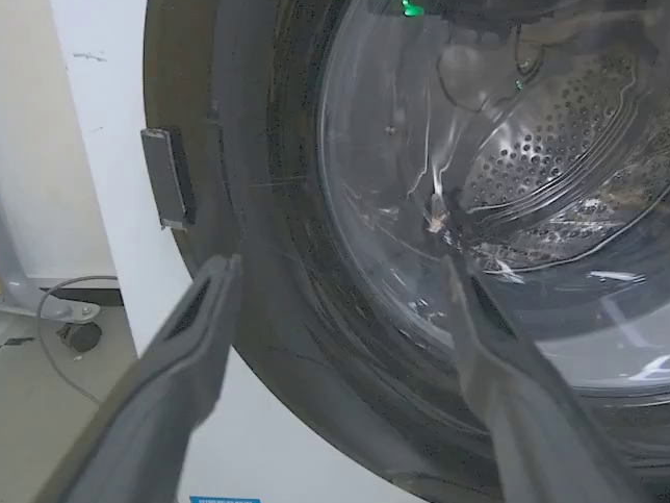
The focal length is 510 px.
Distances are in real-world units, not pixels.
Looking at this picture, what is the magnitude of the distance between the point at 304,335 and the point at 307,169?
0.11 m

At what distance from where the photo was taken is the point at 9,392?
34.79 inches

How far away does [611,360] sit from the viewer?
0.39 meters

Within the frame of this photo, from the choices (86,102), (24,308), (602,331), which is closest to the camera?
(86,102)

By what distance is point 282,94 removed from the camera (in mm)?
300

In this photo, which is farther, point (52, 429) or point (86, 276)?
point (86, 276)

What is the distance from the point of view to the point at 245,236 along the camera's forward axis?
0.33 m

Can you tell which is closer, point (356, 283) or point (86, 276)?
point (356, 283)

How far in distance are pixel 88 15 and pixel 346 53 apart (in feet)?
0.49

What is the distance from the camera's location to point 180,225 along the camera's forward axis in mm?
314

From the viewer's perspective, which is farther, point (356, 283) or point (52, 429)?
point (52, 429)

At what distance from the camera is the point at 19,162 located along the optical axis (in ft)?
3.12

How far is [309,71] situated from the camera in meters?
0.30

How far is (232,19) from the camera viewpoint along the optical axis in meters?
0.27

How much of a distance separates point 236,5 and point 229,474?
1.296 ft

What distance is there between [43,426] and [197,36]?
75.9 centimetres

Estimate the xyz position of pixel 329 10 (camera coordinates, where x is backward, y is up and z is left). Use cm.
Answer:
(-28.7, 13.8, 0.4)

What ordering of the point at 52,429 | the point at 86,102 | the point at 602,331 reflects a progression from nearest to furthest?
1. the point at 86,102
2. the point at 602,331
3. the point at 52,429

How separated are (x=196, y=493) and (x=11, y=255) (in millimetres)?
739

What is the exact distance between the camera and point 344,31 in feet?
0.98

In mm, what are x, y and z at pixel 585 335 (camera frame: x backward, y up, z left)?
(-388, -65, -193)

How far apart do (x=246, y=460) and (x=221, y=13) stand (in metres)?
0.37

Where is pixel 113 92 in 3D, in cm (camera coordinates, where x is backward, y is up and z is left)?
(-31.1, 9.7, 13.5)
